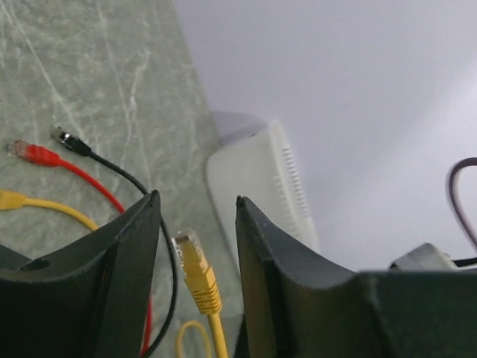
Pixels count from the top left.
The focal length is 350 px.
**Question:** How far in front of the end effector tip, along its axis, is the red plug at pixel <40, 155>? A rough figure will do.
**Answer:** Close to 10 cm.

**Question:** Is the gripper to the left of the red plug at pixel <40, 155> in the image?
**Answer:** no

